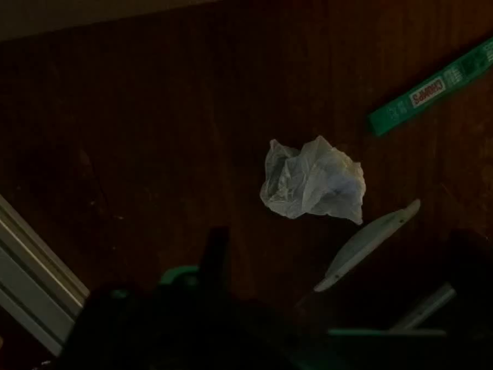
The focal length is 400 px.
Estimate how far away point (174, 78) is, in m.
0.483
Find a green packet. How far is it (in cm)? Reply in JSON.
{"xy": [458, 73], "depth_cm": 51.9}
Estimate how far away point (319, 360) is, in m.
0.076
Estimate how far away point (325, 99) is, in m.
0.520
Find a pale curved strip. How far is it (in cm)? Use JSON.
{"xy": [367, 247], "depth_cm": 57.1}
